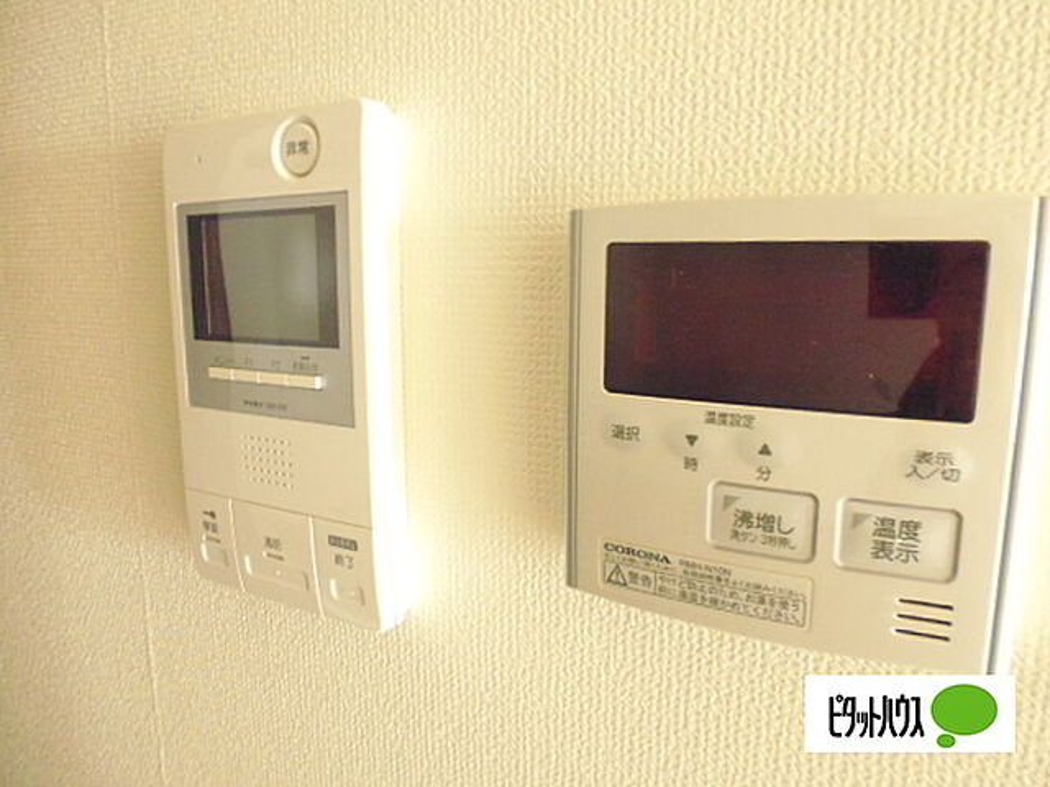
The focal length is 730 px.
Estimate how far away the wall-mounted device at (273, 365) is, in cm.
30.4
